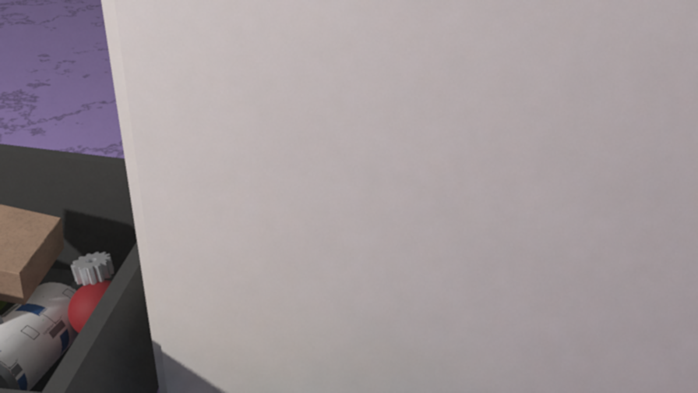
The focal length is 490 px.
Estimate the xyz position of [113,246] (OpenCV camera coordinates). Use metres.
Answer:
(-0.287, 0.060, 0.599)

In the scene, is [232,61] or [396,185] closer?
[232,61]

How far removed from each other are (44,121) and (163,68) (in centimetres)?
84.2

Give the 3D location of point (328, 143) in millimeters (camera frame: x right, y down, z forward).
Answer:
(-11, -28, 265)

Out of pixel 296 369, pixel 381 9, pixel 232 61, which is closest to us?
pixel 381 9

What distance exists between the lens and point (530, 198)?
10.53 inches

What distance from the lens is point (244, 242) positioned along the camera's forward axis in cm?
31.0

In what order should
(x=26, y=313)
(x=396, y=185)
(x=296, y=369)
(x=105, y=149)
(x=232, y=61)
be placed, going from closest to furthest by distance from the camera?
1. (x=232, y=61)
2. (x=396, y=185)
3. (x=296, y=369)
4. (x=26, y=313)
5. (x=105, y=149)

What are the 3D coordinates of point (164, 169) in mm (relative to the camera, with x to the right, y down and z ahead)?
(-108, -16, 287)

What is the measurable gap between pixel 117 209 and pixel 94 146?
0.383 meters

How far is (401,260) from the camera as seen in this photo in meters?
0.302

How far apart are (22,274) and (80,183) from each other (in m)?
0.130

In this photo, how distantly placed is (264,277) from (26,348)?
0.879 ft

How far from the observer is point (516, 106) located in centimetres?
24.1

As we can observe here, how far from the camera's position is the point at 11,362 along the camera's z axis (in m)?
0.417

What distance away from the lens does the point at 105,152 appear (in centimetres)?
87.1

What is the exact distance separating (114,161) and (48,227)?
0.093 metres

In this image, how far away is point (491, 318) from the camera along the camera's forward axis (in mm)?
318

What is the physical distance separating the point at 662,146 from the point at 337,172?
16.4 centimetres

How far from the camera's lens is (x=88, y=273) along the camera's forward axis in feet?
1.583

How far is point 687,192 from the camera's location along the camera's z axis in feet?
0.835

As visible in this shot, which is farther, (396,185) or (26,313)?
(26,313)
